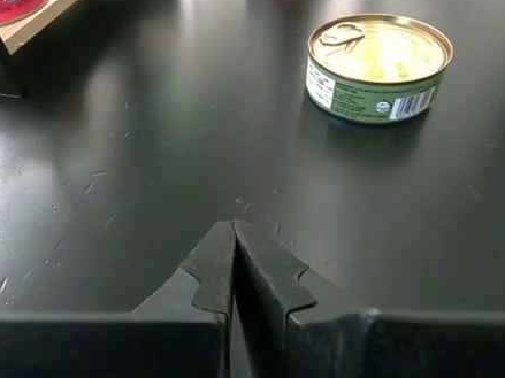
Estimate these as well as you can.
The gold-lidded green tin appears at a camera distance of 22.5 cm.
The real-world width of the gold-lidded green tin is close to 7.7 cm.
